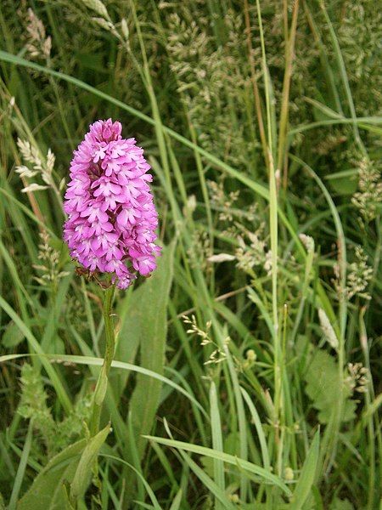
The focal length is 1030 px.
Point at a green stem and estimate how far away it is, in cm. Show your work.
Position in the image: (106, 363)
Edges: (94, 434), (113, 285)
Apparent span = sqrt((113 - 94)**2 + (434 - 285)**2) = 150 px
True span ~ 5.8 cm
Distance from the camera = focal length * true span / apparent span = 1030 * 5.8 / 150 = 39.8 cm
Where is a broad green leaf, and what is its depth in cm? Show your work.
Position in the image: (150, 342)
Edges: (138, 452), (167, 246)
Apparent span = sqrt((167 - 138)**2 + (452 - 246)**2) = 208 px
True span ~ 10.1 cm
Distance from the camera = focal length * true span / apparent span = 1030 * 10.1 / 208 = 50.0 cm
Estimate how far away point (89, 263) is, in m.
0.382
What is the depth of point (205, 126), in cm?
60.0
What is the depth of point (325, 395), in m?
0.523
